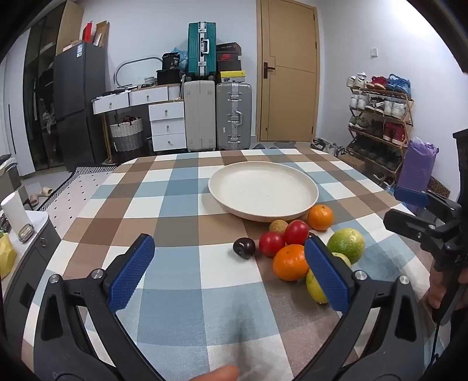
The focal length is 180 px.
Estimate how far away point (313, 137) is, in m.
2.384
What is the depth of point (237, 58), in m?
1.488
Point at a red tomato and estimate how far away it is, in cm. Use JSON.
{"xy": [272, 241], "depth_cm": 19.0}
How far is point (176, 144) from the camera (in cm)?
166.6
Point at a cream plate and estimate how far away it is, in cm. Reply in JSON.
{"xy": [256, 191], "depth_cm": 33.6}
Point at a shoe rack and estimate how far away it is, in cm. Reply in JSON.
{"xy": [354, 91], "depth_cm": 126.0}
